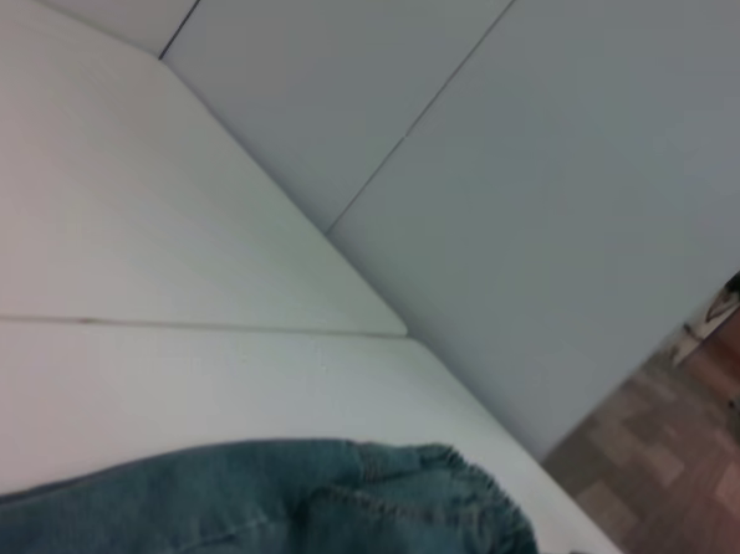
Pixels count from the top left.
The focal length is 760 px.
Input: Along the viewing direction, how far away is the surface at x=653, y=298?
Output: Approx. 79.5 cm.
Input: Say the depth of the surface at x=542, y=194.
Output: Approx. 85.6 cm.
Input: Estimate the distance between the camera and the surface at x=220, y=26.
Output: Approx. 110.2 cm.
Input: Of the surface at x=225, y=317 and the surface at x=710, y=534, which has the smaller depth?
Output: The surface at x=225, y=317.
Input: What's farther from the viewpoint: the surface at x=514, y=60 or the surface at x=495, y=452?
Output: The surface at x=514, y=60.
